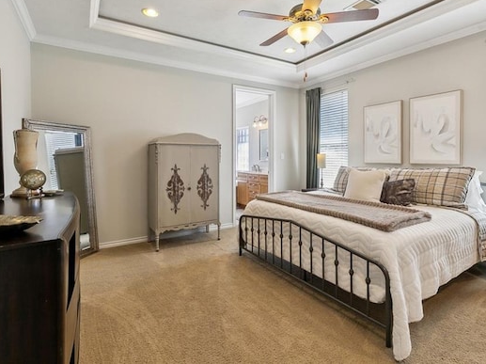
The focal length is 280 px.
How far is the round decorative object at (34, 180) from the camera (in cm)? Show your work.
Edge pixels: (19, 179), (46, 179)
Actual size: about 17.0 cm
Apparent size = 46 - 19 = 27 px
Depth = focal length * actual size / apparent size = 280 * 17.0 / 27 = 176.3 cm
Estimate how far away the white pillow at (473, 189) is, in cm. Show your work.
Edge pixels: (475, 170), (467, 208)
Actual size: about 40.2 cm
Apparent size = sqrt((475 - 467)^2 + (208 - 170)^2) = 39 px
Depth = focal length * actual size / apparent size = 280 * 40.2 / 39 = 288.6 cm
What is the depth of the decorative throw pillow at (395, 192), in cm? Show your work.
Edge pixels: (381, 192), (413, 192)
Actual size: about 35.9 cm
Apparent size = 413 - 381 = 32 px
Depth = focal length * actual size / apparent size = 280 * 35.9 / 32 = 314.1 cm
